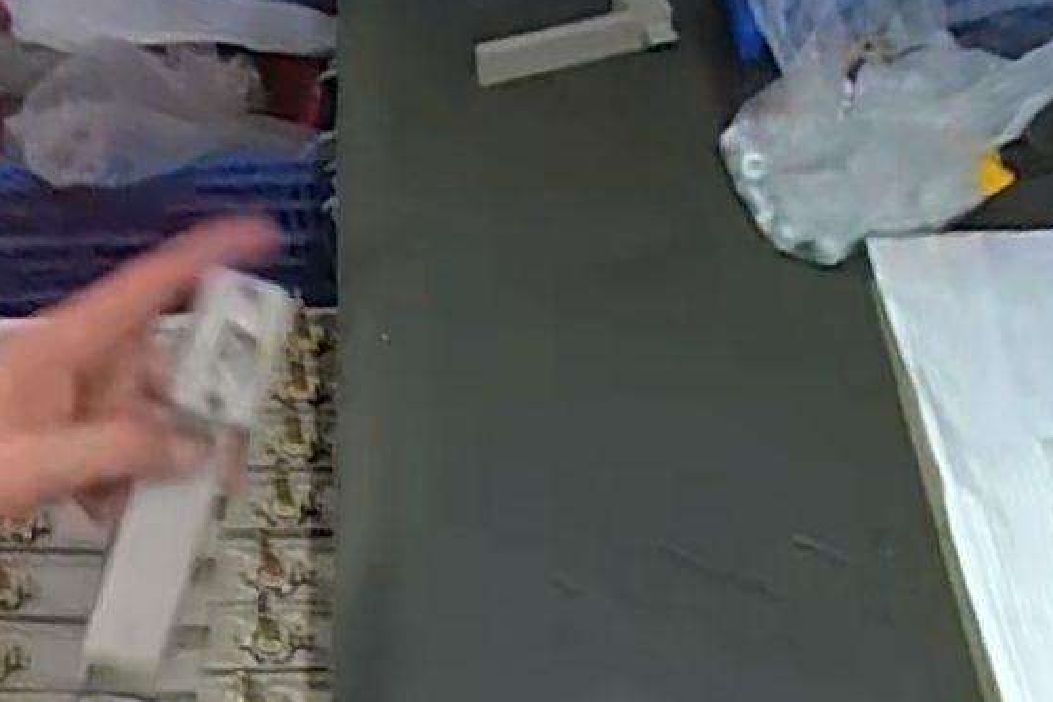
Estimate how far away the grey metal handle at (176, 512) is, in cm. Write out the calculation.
Opposite edges: (251, 272), (122, 672)
Physical size ≈ 15.9 cm
Apparent size = sqrt((251 - 122)^2 + (672 - 272)^2) = 420 px
Focal length ≈ 1240 px
Distance = focal length * physical size / apparent size = 1240 * 15.9 / 420 = 46.9 cm
